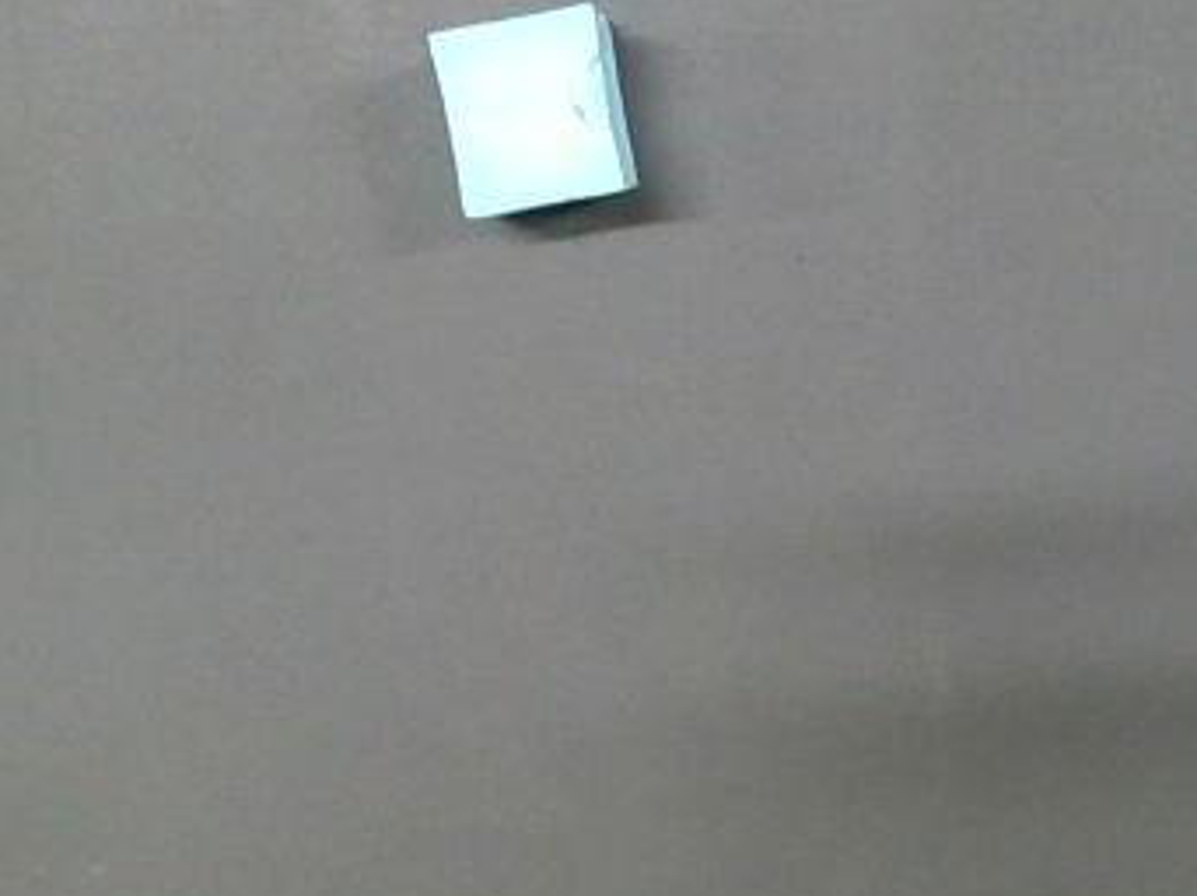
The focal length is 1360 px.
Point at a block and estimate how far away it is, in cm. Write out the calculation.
Position in the image: (533, 96)
Endpoints: (516, 20), (551, 206)
Size in pixels = √((551 − 516)² + (206 − 20)²) = 189 px
Actual size ≈ 6.2 cm
Distance from the camera = focal length × actual size / size in pixels = 1360 × 6.2 / 189 = 44.6 cm
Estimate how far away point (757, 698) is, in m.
0.582
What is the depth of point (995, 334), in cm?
53.8
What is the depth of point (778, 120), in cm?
51.6
